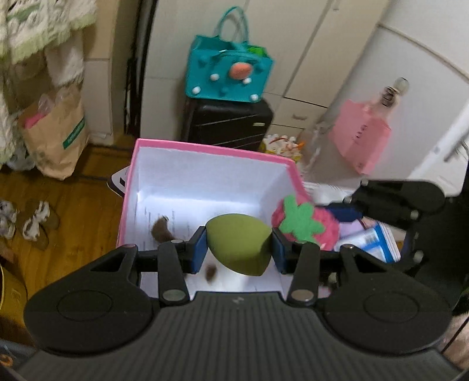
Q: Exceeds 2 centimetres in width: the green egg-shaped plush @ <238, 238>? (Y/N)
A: Y
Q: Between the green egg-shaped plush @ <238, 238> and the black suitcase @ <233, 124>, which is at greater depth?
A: I think the black suitcase.
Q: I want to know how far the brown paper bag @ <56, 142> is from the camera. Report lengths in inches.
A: It's about 24.7 inches away.
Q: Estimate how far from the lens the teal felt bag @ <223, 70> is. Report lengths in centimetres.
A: The depth is 68.0 centimetres.
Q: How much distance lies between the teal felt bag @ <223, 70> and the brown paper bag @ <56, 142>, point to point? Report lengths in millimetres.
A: It comes to 701 millimetres.
